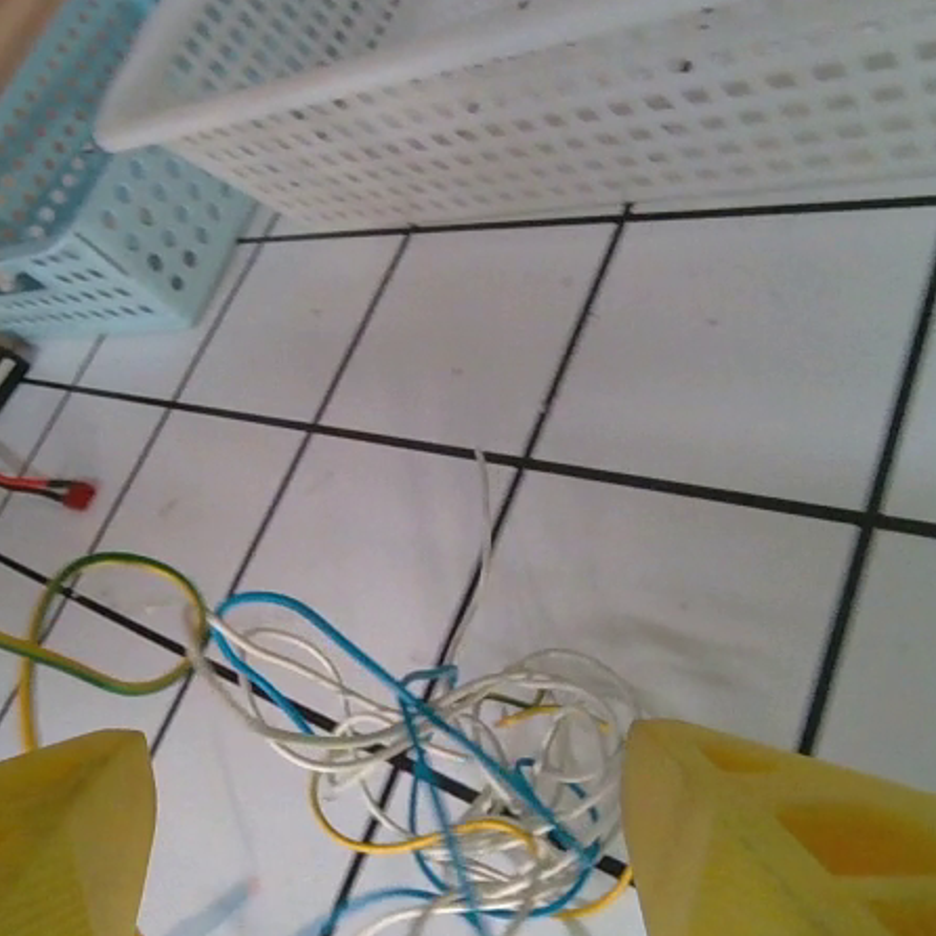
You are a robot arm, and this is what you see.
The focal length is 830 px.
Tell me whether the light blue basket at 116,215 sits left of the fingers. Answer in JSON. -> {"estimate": true}
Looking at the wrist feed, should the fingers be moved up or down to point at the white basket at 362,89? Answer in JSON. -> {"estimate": "up"}
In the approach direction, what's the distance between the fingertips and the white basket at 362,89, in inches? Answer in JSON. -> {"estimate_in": 7}
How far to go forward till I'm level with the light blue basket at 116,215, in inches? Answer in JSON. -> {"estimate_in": 13}
